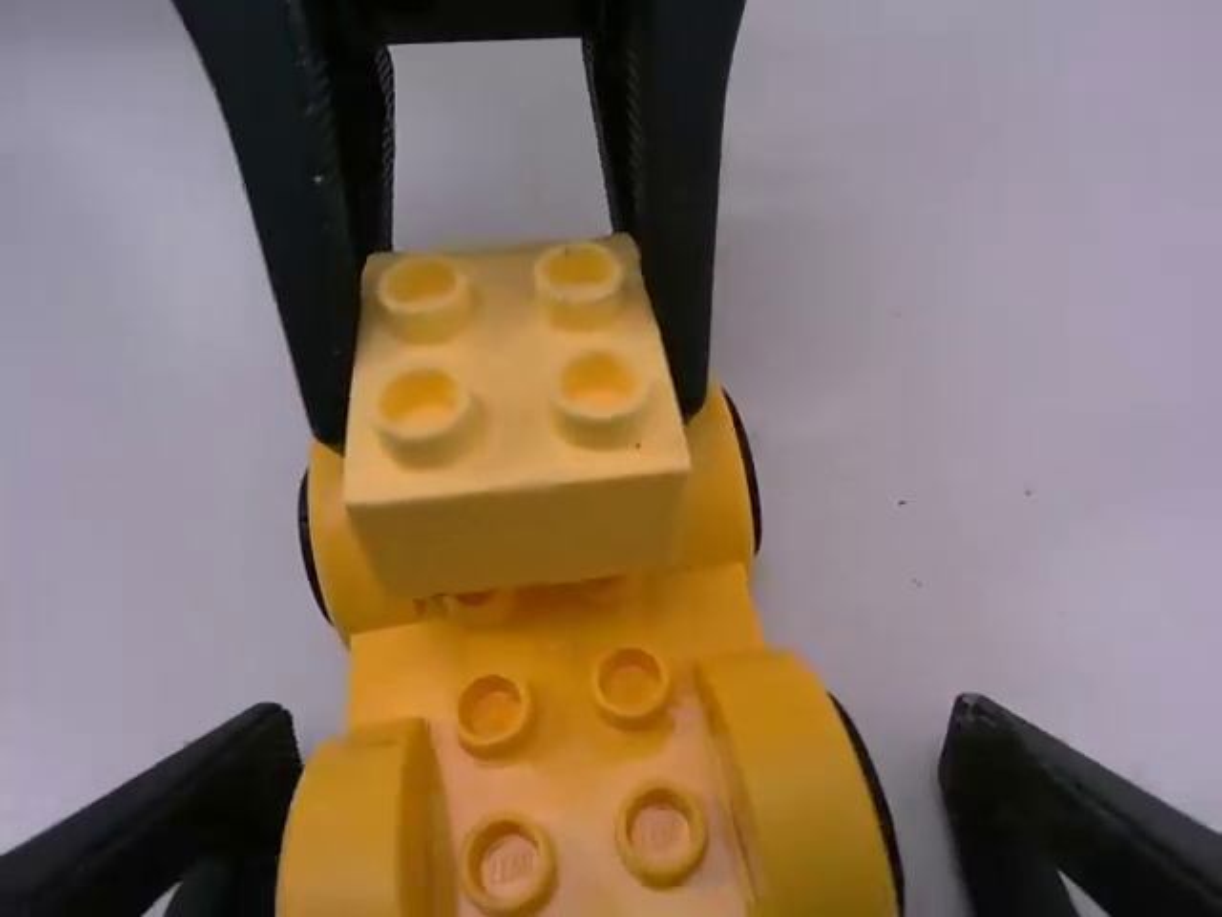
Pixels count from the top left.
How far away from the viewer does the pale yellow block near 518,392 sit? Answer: 7.6 cm
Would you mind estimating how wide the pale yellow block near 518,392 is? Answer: 3.2 cm
